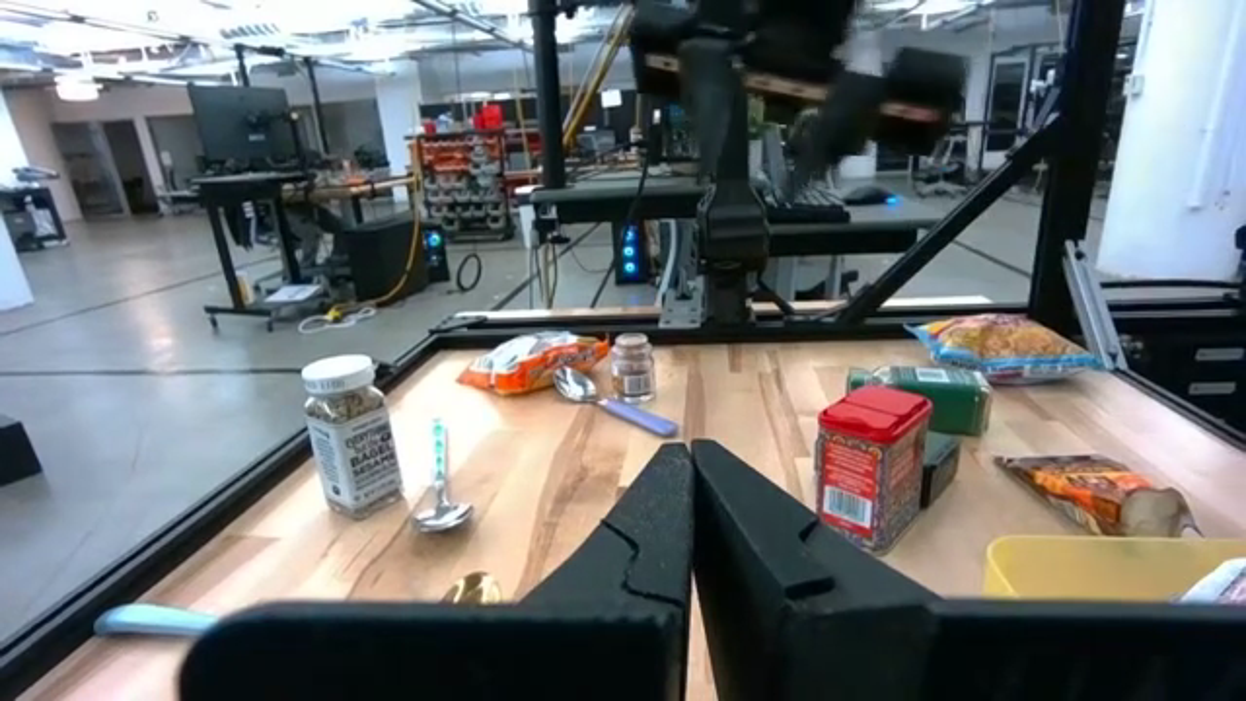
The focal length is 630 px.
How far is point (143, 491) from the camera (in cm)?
222.4
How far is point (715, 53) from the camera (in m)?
0.363
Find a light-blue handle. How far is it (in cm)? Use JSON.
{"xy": [633, 415], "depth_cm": 56.6}
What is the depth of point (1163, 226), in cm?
350.2
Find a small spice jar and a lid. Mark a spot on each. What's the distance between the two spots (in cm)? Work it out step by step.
Small spice jar: pixel (347, 415), depth: about 42.7 cm
Lid: pixel (339, 372), depth: about 42.2 cm
Gap in the image plane: about 2.9 cm
Depth gap = 42.7 - 42.2 = 0.5 cm
Total distance = sqrt(gap in the image plane^2 + depth gap^2) = sqrt(2.9^2 + 0.5^2) = 2.9 cm
